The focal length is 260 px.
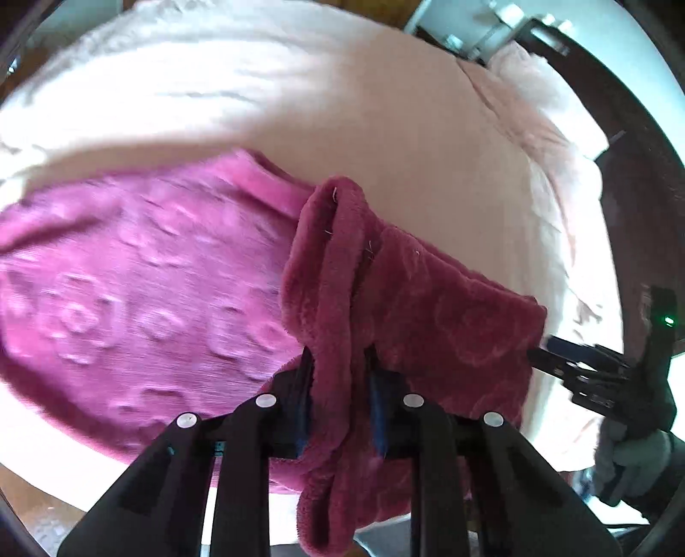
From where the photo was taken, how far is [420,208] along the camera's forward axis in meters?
0.29

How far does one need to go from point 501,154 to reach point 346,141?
371 millimetres

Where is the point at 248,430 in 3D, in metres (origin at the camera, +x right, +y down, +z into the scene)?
(-0.025, 0.040, 0.061)

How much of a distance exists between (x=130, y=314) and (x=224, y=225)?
9.8 cm

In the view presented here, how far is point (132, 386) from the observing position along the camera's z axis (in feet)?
0.44

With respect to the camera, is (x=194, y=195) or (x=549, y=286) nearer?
(x=194, y=195)

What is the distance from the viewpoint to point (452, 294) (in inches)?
6.40

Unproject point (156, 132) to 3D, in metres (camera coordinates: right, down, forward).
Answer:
(-0.194, -0.159, 0.192)

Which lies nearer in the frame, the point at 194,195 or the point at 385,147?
the point at 194,195

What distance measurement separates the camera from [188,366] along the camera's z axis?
151 millimetres

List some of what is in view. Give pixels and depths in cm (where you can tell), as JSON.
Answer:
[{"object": "pants", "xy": [334, 266]}, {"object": "bedspread", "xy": [385, 128], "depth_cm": 31.6}]

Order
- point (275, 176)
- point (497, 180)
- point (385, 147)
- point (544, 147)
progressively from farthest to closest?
1. point (544, 147)
2. point (497, 180)
3. point (385, 147)
4. point (275, 176)

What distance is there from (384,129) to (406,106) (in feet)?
0.33

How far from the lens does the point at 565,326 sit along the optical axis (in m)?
0.38

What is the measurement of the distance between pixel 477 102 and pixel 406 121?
2.122ft

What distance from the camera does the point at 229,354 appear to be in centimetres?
16.2

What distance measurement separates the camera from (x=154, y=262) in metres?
0.15

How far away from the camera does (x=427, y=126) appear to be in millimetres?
356
